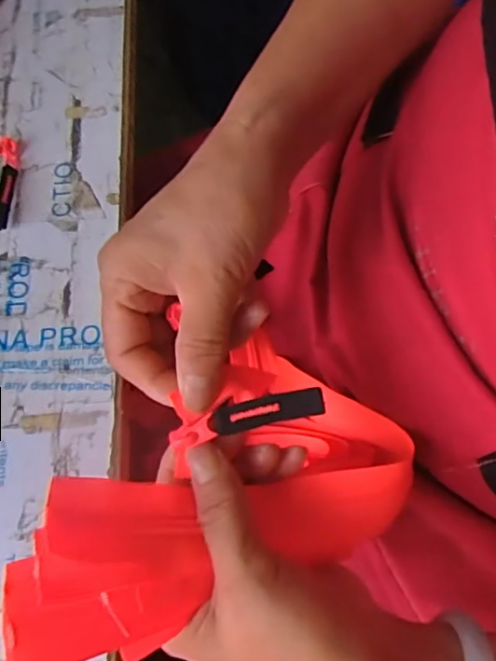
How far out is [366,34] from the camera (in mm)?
265

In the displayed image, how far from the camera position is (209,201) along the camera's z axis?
0.222m

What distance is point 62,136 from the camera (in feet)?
1.234

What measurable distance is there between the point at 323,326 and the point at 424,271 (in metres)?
0.093

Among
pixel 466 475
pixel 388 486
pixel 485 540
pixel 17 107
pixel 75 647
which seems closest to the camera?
pixel 75 647

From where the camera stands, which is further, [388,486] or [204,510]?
[388,486]

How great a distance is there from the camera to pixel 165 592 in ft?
0.678

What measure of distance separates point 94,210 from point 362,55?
7.83 inches

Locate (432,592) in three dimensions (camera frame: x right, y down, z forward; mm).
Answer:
(107, 151, 316)

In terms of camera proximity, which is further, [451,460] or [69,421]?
[69,421]

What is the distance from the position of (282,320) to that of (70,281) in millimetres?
160

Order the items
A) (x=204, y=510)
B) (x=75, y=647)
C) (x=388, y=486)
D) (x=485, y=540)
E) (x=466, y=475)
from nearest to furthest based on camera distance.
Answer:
(x=75, y=647) < (x=204, y=510) < (x=388, y=486) < (x=466, y=475) < (x=485, y=540)

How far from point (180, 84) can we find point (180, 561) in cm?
75.2

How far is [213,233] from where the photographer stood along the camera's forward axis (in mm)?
221

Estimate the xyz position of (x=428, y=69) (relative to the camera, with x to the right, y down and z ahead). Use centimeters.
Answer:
(9.9, -14.4, 27.7)

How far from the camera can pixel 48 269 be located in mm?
349

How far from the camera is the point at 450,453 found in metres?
0.288

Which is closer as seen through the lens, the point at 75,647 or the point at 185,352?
the point at 75,647

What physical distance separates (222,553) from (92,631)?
50 mm

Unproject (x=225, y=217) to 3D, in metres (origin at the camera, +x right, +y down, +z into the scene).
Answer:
(-0.010, -0.048, 0.221)

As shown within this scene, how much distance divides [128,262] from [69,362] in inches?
4.92

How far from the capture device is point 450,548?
0.318m

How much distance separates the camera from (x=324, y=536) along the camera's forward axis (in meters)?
0.249
